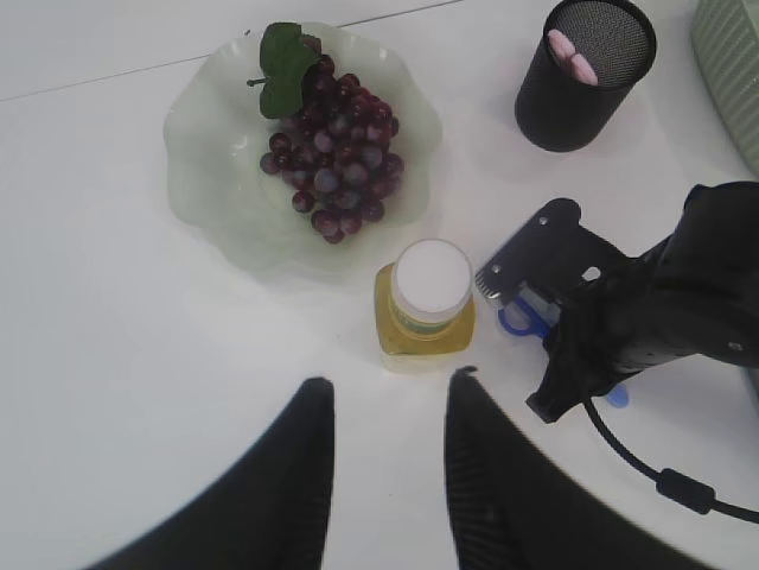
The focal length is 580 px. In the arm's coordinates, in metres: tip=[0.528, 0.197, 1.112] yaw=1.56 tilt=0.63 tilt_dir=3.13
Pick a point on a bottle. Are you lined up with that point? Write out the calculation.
Bottle: pixel (429, 298)
Where the gripper would land, going straight down: (383, 421)
Error right in the picture ≈ 0.021 m
Error up in the picture ≈ 0.056 m
Picture right, in the arm's axes = (cos(yaw), sin(yaw)) = (cos(1.56), sin(1.56)) = (0.011, 1.000)
Picture up, in the arm's axes = (-sin(yaw), cos(yaw)) = (-1.000, 0.011)
Move = error right × picture right + error up × picture up = 0.021 × (0.011, 1.000) + 0.056 × (-1.000, 0.011) = (-0.056, 0.022) m
Target = tip + move = (0.528, 0.197) + (-0.056, 0.022) = (0.472, 0.219) m
Length of the move = √((-0.056)² + 0.022²) = 0.060 m
Lined up (within 0.02 m)? 0.060 ≥ 0.02, so no
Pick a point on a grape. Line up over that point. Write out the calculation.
Grape: pixel (338, 166)
Where the gripper would land, going straight down: (383, 421)
Error right in the picture ≈ -0.035 m
Error up in the picture ≈ 0.184 m
Picture right, in the arm's axes = (cos(yaw), sin(yaw)) = (cos(1.56), sin(1.56)) = (0.011, 1.000)
Picture up, in the arm's axes = (-sin(yaw), cos(yaw)) = (-1.000, 0.011)
Move = error right × picture right + error up × picture up = -0.035 × (0.011, 1.000) + 0.184 × (-1.000, 0.011) = (-0.184, -0.033) m
Target = tip + move = (0.528, 0.197) + (-0.184, -0.033) = (0.344, 0.164) m
Length of the move = √((-0.184)² + (-0.033)²) = 0.187 m
Lined up already (within 0.02 m)? 0.187 ≥ 0.02, so no
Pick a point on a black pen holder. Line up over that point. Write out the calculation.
Black pen holder: pixel (562, 113)
Where the gripper would land, going straight down: (383, 421)
Error right in the picture ≈ 0.139 m
Error up in the picture ≈ 0.237 m
Picture right, in the arm's axes = (cos(yaw), sin(yaw)) = (cos(1.56), sin(1.56)) = (0.011, 1.000)
Picture up, in the arm's axes = (-sin(yaw), cos(yaw)) = (-1.000, 0.011)
Move = error right × picture right + error up × picture up = 0.139 × (0.011, 1.000) + 0.237 × (-1.000, 0.011) = (-0.235, 0.142) m
Target = tip + move = (0.528, 0.197) + (-0.235, 0.142) = (0.293, 0.339) m
Length of the move = √((-0.235)² + 0.142²) = 0.275 m
Lined up already (within 0.02 m)? 0.275 ≥ 0.02, so no
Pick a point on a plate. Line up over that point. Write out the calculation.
Plate: pixel (203, 178)
Where the gripper would land, going straight down: (383, 421)
Error right in the picture ≈ -0.148 m
Error up in the picture ≈ 0.190 m
Picture right, in the arm's axes = (cos(yaw), sin(yaw)) = (cos(1.56), sin(1.56)) = (0.011, 1.000)
Picture up, in the arm's axes = (-sin(yaw), cos(yaw)) = (-1.000, 0.011)
Move = error right × picture right + error up × picture up = -0.148 × (0.011, 1.000) + 0.190 × (-1.000, 0.011) = (-0.192, -0.146) m
Target = tip + move = (0.528, 0.197) + (-0.192, -0.146) = (0.336, 0.051) m
Length of the move = √((-0.192)² + (-0.146)²) = 0.241 m
Lined up already (within 0.02 m)? 0.241 ≥ 0.02, so no
